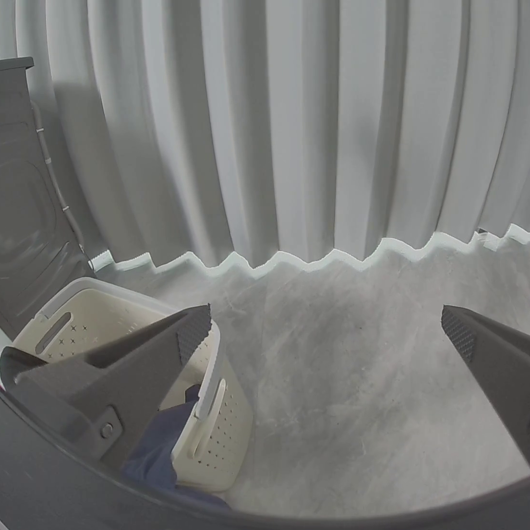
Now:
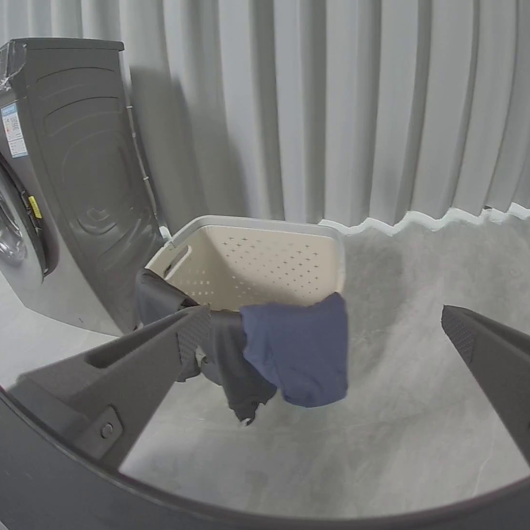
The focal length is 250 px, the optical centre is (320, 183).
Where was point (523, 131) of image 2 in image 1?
[528, 141]
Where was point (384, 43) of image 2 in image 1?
[342, 32]
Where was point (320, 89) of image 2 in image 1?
[260, 95]
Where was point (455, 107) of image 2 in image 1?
[439, 113]
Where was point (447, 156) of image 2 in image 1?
[430, 175]
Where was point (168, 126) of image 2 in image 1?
[97, 145]
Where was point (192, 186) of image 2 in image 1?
[129, 211]
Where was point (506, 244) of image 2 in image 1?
[501, 282]
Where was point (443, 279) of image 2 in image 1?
[416, 336]
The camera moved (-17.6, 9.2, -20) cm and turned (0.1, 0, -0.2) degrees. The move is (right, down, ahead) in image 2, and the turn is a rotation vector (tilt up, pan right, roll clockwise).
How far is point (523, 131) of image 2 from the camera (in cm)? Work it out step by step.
Same point in image 1: (528, 141)
Lens distortion: too large to triangulate
Depth ≈ 98.3 cm
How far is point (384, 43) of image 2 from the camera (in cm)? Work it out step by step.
Same point in image 1: (342, 32)
Lens distortion: too large to triangulate
Depth ≈ 85.5 cm
